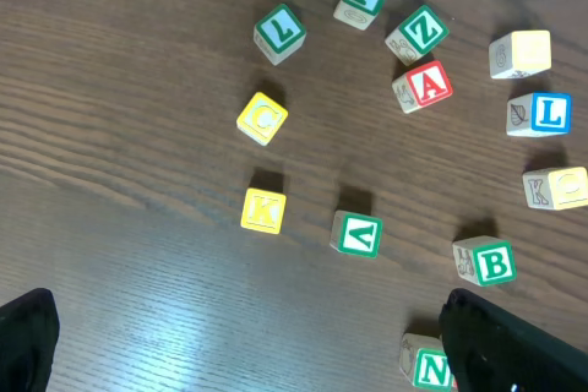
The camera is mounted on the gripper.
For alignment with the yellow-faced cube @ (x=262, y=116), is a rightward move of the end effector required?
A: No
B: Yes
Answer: B
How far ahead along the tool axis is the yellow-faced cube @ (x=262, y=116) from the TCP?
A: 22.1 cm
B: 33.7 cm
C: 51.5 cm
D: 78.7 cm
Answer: A
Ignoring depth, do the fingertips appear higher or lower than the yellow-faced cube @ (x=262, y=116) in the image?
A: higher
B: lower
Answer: B
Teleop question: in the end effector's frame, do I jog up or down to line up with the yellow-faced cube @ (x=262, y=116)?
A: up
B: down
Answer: B
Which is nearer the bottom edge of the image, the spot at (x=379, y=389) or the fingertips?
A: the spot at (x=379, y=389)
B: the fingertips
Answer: A
